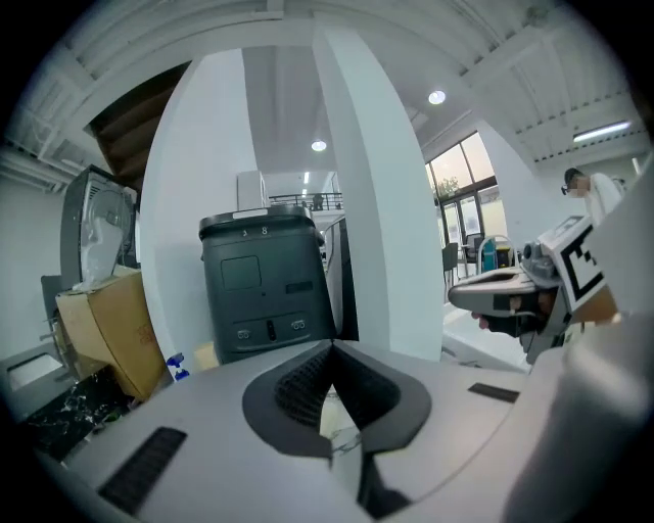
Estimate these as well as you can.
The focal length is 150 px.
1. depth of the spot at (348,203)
Approx. 20.4 inches.
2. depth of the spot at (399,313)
Approx. 14.4 inches.
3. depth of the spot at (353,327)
Approx. 32.0 inches.
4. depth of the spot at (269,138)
Approx. 138.6 inches.
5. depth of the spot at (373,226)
Approx. 15.1 inches.
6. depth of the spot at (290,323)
Approx. 24.2 inches.
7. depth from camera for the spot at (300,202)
Approx. 210.1 inches.
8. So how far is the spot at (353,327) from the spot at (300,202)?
Approx. 209.1 inches.
